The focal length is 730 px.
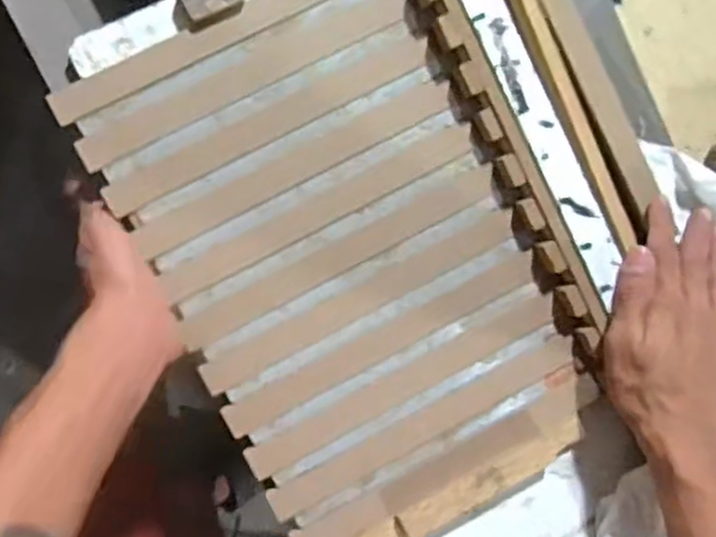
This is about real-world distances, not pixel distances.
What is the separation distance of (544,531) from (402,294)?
0.653 feet

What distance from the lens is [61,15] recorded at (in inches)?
18.13

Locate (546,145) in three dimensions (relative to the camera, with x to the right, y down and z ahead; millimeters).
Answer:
(121, -79, 467)

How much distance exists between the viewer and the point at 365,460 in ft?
1.629

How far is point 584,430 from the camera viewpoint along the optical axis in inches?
20.40

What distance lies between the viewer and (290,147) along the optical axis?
1.531ft

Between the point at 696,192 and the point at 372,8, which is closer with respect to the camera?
the point at 372,8

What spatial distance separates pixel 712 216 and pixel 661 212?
0.157 ft

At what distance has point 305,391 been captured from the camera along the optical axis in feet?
1.594

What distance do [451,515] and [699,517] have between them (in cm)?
15.4

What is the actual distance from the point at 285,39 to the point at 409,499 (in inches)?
12.29

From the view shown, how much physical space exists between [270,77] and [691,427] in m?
0.335

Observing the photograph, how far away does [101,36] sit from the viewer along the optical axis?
0.450 meters

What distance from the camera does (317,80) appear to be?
0.462 meters

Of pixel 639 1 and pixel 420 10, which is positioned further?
pixel 639 1

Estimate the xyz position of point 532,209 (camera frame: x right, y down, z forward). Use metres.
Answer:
(0.114, -0.039, 0.480)

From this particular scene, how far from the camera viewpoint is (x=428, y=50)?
47.1 cm

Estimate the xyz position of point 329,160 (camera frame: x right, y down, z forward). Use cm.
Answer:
(-1.8, -7.0, 47.0)

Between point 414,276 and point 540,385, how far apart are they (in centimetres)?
11.7

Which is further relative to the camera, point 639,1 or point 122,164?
point 639,1

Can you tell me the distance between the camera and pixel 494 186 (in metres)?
0.487
